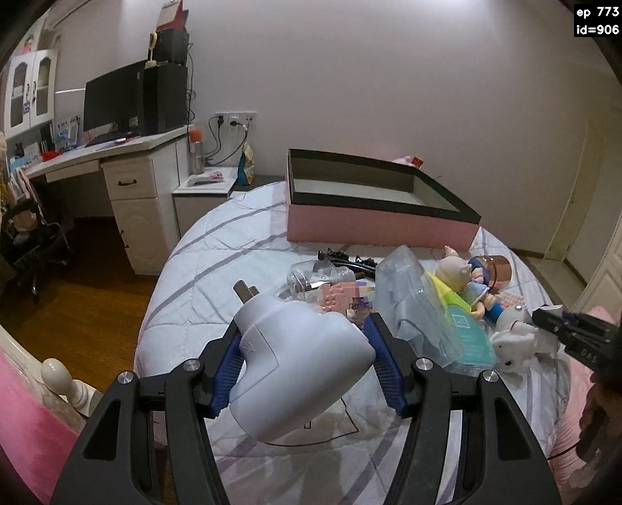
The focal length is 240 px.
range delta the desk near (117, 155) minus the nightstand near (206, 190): -32 cm
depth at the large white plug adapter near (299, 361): 7 cm
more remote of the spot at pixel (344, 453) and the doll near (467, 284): the doll near (467, 284)
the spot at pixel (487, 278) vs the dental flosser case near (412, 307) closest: the dental flosser case near (412, 307)
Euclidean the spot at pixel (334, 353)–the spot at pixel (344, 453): 9 cm
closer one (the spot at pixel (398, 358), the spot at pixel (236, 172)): the spot at pixel (398, 358)
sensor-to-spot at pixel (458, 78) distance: 99 cm
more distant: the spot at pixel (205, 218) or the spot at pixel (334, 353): the spot at pixel (205, 218)
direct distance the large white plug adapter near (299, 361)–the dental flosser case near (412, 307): 9 cm
